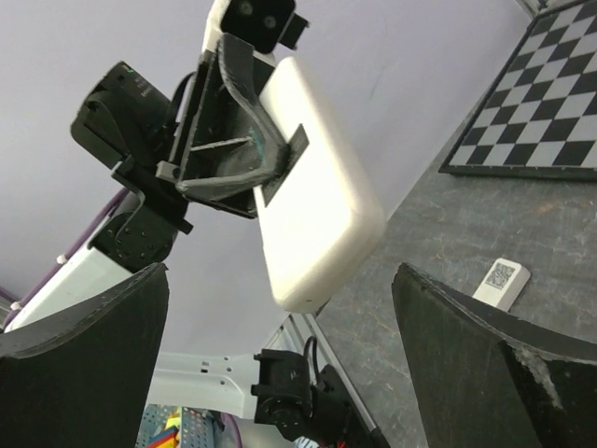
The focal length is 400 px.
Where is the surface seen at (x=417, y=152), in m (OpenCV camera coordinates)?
(0.236, -0.142, 0.809)

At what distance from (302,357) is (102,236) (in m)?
0.302

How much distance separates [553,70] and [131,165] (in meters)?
0.578

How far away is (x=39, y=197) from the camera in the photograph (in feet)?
2.160

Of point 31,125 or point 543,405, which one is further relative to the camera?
point 31,125

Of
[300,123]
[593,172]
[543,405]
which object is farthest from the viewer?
[593,172]

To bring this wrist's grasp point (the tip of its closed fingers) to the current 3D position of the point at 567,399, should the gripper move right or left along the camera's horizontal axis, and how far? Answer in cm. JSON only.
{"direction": "right", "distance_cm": 4.6}

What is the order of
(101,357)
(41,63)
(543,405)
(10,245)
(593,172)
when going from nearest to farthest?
(543,405) < (101,357) < (593,172) < (41,63) < (10,245)

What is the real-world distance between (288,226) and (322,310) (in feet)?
2.039

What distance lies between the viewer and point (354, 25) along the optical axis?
2.335 ft

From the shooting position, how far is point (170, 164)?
9.07 inches

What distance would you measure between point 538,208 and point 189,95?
1.427 ft

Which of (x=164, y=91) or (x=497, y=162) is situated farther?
(x=164, y=91)

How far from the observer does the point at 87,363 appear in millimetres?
86

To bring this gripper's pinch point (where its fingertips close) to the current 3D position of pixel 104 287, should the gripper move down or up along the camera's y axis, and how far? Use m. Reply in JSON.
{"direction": "down", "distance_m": 0.040}

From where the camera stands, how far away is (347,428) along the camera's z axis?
20.35 inches

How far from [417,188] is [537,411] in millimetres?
685

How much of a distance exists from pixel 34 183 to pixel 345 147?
0.678 metres

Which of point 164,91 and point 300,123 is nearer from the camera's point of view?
point 300,123

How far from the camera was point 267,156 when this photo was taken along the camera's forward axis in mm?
176

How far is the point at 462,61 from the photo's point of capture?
78.0 cm

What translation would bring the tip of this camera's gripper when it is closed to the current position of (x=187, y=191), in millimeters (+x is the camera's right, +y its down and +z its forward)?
(-55, -35, 72)

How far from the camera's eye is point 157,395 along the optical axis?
1.505 feet

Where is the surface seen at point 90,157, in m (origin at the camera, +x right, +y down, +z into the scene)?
(-0.348, -0.112, 0.661)

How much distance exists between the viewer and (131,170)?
31.0 centimetres

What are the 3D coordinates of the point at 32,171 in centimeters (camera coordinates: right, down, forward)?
(-43.9, -8.7, 64.4)

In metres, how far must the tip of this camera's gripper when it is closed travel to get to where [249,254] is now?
0.639
